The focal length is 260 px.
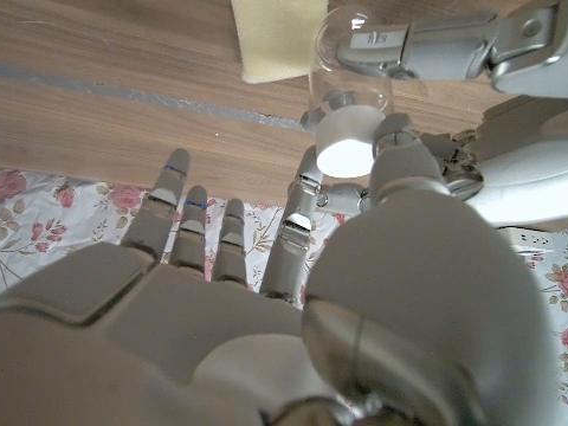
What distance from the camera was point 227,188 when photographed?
0.52 meters

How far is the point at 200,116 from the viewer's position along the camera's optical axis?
33.0 cm

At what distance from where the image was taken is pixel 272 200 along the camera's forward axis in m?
0.56

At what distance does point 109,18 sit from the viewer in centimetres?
21.8

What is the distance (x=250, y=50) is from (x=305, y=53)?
4.7cm

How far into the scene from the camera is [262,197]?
1.814ft

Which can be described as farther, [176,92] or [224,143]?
[224,143]

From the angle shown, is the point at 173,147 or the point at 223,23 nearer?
the point at 223,23

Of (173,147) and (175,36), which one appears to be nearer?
(175,36)

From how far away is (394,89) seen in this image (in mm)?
303

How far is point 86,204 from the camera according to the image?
48.2 cm

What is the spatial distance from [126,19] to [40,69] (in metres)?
0.13

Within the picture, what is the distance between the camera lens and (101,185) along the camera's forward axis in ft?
1.63

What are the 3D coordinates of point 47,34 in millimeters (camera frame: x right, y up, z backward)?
(-219, 153, -228)

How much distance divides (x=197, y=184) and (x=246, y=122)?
204 millimetres

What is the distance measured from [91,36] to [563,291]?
109.4 cm

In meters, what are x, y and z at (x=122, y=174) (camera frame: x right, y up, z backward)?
(-0.299, 0.066, -0.459)
